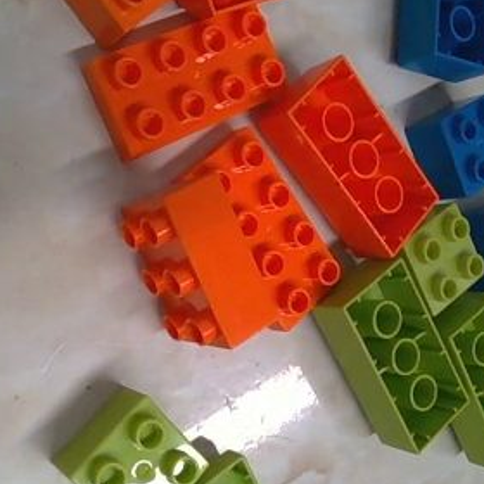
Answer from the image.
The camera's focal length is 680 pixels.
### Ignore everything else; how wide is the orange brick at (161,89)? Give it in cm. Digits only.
3.1

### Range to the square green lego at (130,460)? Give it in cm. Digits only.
19.4

